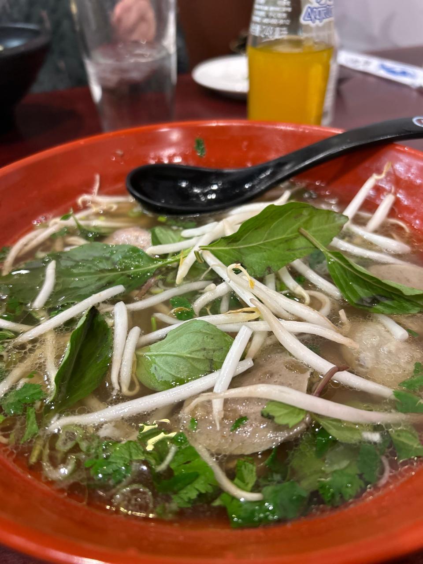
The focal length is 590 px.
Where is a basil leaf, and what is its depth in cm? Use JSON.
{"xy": [277, 237], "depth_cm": 24.3}
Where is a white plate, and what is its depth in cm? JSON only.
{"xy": [224, 75], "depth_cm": 48.8}
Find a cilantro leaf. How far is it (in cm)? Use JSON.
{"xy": [187, 475], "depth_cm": 18.5}
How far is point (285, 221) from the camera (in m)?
0.244
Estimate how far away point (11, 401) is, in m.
0.207
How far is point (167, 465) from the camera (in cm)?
18.9
